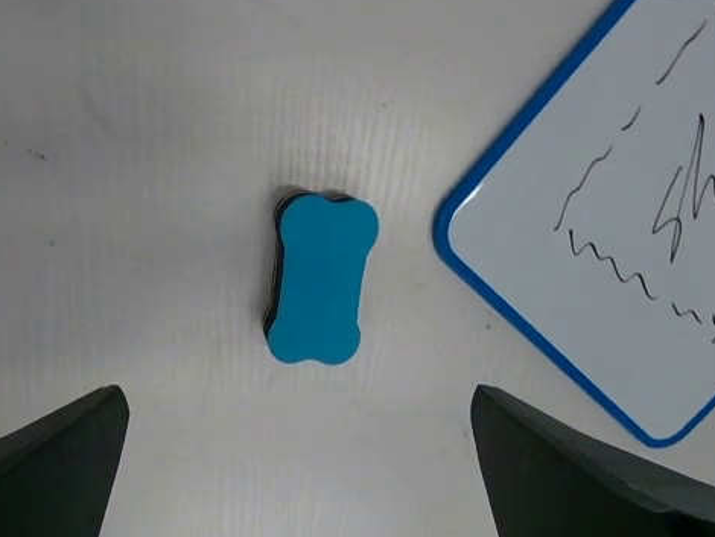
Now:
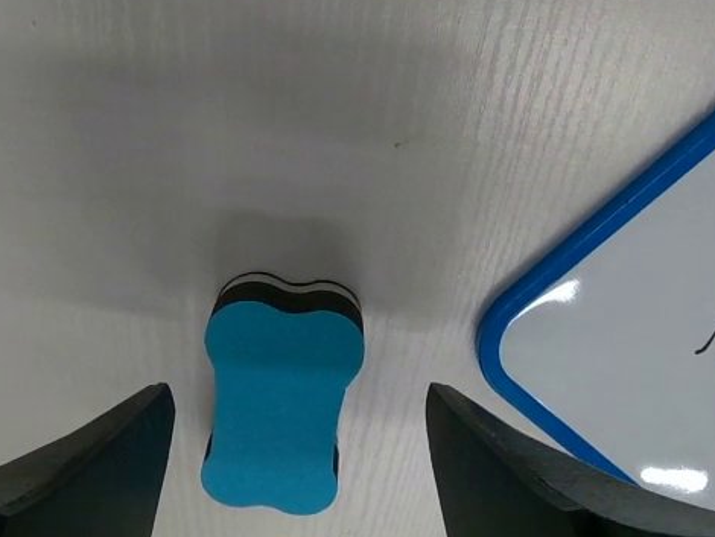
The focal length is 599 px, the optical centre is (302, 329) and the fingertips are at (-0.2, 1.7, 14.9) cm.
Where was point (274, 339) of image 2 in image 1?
[324, 221]
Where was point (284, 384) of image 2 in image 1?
[328, 255]
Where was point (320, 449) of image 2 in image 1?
[350, 306]
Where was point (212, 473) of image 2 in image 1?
[275, 335]
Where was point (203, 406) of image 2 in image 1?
[256, 302]
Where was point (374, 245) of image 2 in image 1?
[373, 169]
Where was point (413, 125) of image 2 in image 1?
[390, 90]
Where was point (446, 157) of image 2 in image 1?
[411, 111]
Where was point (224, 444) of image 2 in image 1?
[285, 309]
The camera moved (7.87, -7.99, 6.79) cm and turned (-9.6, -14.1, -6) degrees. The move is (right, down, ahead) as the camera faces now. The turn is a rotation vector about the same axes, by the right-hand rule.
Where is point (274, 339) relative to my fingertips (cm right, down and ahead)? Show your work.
In image 1: (324, 221)
Lens distortion: small
Corrected for the turn = (324, 221) rotated by (9.6, 14.1, 6) degrees = (499, 117)
Parallax in x = 499 - 274 = 225 px
Pixels from centre = 499 - 302 = 197 px
Depth = (focal length × move right - pixels from centre × move ahead) / parallax = (599 × 7.87 - 197 × 6.79) / 225 = (4714.13 - 1337.63) / 225 = 3376.5 / 225 = 15.0 cm
Right of the camera = (x - centre x) × depth / focal length = (274 - 302) × 15.0 / 599 = -0.7 cm
Down from the camera = (y - centre y) × depth / focal length = (339 - 329) × 15.0 / 599 = 0.3 cm
Offset = (right, down, depth) - fingertips = (-0.7, 0.3, 15.0) - (-0.2, 1.7, 14.9) = (-0.5, -1.4, 0.1) cm
If I closed now, would that point be between the fingertips? maybe
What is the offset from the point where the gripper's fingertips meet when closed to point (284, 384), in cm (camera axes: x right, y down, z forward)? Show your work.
In image 1: (328, 255)
Lens distortion: small
Corrected for the turn = (328, 255) rotated by (9.6, 14.1, 6) degrees = (498, 155)
Parallax in y = 155 - 384 = -229 px
Pixels from centre = 155 - 329 = -174 px
Depth = (focal length × move down - pixels from centre × move ahead) / parallax = (599 × (-7.99) - (-174) × 6.79) / (-229) = (-4786.01 - (-1181.46)) / (-229) = -3604.55 / (-229) = 15.7 cm
Right of the camera = (x - centre x) × depth / focal length = (284 - 302) × 15.7 / 599 = -0.5 cm
Down from the camera = (y - centre y) × depth / focal length = (384 - 329) × 15.7 / 599 = 1.4 cm
Offset = (right, down, depth) - fingertips = (-0.5, 1.4, 15.7) - (-0.2, 1.7, 14.9) = (-0.3, -0.3, 0.8) cm
If I closed now, would that point be between the fingertips? maybe
